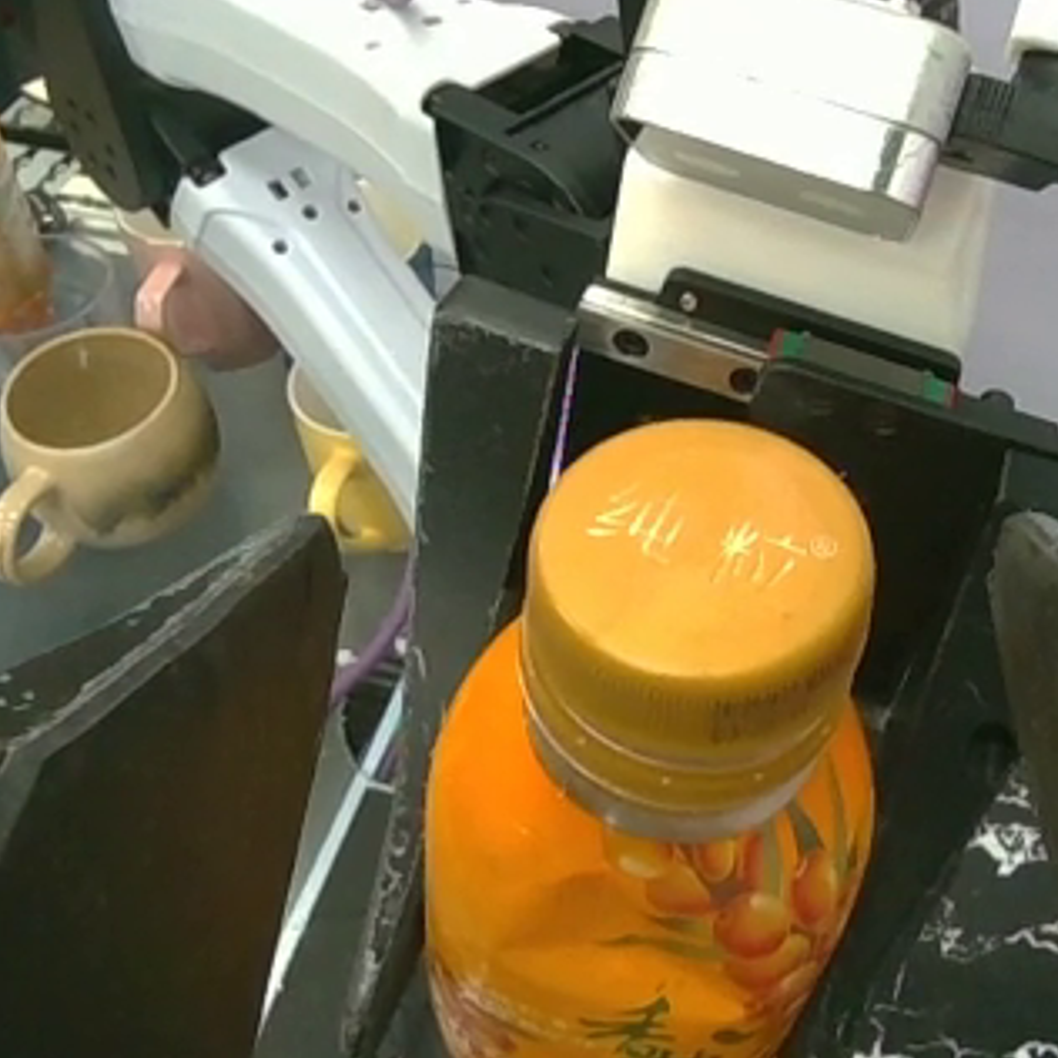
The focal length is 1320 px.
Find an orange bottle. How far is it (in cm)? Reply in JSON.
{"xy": [651, 765], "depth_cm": 14.4}
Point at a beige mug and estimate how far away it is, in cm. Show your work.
Location: (108, 423)
Endpoints: (46, 346), (122, 547)
Apparent size = √((122 − 46)² + (547 − 346)²) = 215 px
Real size ≈ 10.7 cm
Distance from the camera = focal length × real size / apparent size = 1320 × 10.7 / 215 = 65.7 cm
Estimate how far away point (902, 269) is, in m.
0.20
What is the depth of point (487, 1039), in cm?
19.3
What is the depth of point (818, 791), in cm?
18.6
